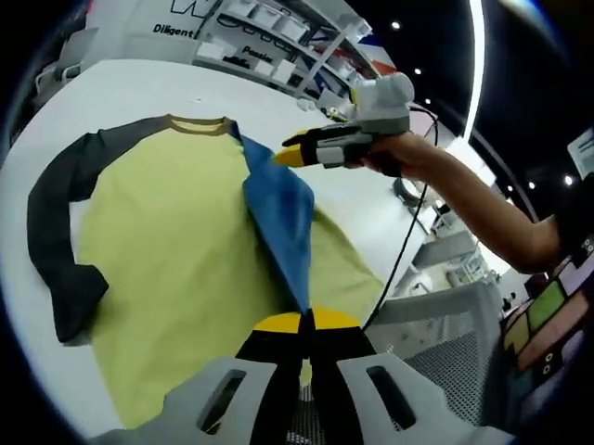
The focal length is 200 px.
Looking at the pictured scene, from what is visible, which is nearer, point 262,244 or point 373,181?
point 262,244

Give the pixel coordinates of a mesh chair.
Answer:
(436,371)

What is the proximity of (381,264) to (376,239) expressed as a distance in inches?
2.78

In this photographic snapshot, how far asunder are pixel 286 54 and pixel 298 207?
3142 mm

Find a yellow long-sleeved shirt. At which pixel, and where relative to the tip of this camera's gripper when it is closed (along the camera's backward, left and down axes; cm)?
[167,241], offset (-2.9, 12.3, -3.3)

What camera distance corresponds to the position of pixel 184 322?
0.395 feet

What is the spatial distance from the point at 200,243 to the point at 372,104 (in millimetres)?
235

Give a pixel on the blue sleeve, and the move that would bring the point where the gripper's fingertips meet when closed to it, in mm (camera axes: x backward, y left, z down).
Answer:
[283, 222], offset (-117, 19, -50)

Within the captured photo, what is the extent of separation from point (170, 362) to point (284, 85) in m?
2.673

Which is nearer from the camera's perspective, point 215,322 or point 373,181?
point 215,322

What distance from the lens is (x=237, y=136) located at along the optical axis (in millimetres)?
346

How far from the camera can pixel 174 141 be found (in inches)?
9.45

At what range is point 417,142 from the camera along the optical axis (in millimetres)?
198

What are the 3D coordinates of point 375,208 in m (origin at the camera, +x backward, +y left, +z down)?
(-0.527, -0.209, -0.040)

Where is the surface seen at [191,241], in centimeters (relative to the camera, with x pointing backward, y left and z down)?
(-17.0, 10.7, 1.9)

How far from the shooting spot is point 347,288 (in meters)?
0.249

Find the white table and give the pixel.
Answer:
(139, 83)

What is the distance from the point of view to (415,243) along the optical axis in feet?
1.829

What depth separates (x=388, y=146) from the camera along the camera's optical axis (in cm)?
21.1

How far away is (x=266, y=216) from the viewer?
0.761 ft

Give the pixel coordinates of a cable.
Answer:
(406,241)

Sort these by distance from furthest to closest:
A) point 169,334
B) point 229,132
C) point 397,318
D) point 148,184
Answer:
point 229,132 → point 397,318 → point 148,184 → point 169,334
